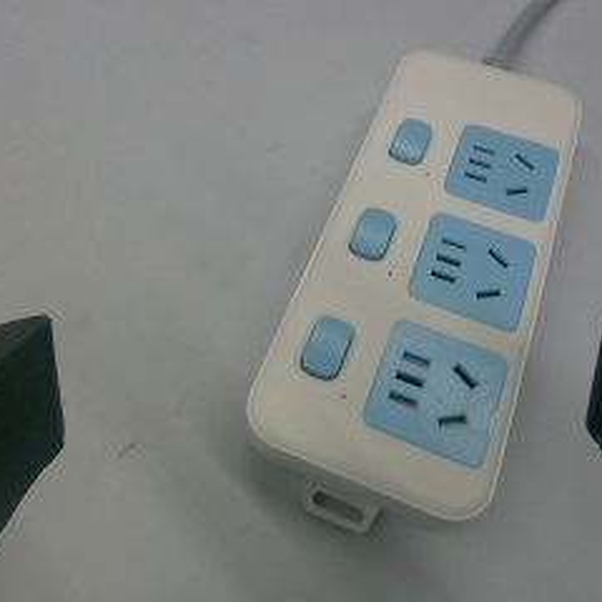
the move from the small blue switch button at (x=329, y=342) to the power strip at (x=380, y=407) in camera left/right, up/down, forward/back?
Right: 0.013 m, down: 0.017 m, back: 0.007 m
Would a 0.1 m gap between the fingers be wide enough for the power strip?
Options: No | Yes
Yes
